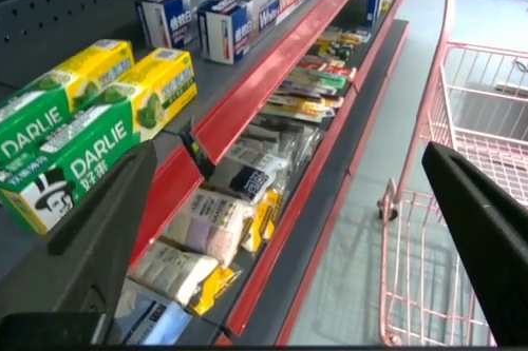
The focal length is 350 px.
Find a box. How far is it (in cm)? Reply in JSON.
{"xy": [44, 181], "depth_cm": 21.1}
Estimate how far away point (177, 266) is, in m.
0.622
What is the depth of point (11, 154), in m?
0.249
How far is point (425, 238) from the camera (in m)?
1.328
